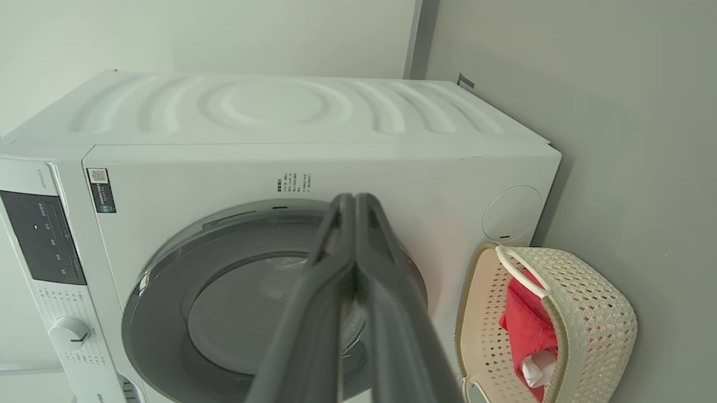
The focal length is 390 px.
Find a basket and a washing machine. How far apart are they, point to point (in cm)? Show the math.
Basket: pixel (486, 360), depth ~ 62.7 cm
Washing machine: pixel (168, 179), depth ~ 45.9 cm
Difference across the image ~ 52.7 cm
Depth difference = 62.7 - 45.9 = 16.8 cm
Distance = sqrt(difference across the image**2 + depth difference**2) = sqrt(52.7**2 + 16.8**2) = 55.3 cm
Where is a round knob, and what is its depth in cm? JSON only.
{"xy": [70, 330], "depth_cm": 52.4}
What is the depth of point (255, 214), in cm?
48.3
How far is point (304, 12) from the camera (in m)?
0.99
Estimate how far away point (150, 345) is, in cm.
54.8
